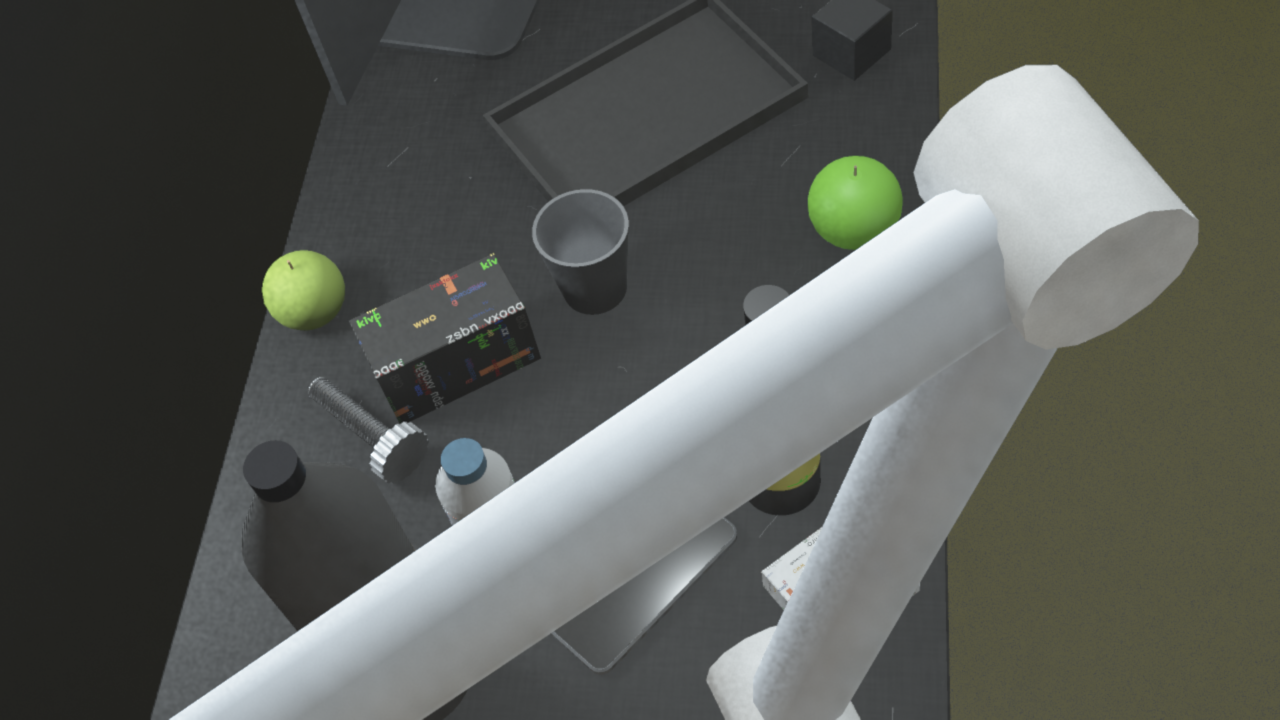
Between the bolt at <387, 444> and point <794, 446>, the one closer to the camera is point <794, 446>.
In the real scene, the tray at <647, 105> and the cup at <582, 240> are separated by 18.1 cm, point to point.
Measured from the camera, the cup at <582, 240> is 119.3 cm away.
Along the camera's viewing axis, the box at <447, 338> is 110.2 cm out.
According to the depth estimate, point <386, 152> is 131.5 cm from the camera.
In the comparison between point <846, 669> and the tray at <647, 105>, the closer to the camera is point <846, 669>.
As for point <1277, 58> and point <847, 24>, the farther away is point <1277, 58>.
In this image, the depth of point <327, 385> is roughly 114.5 cm.
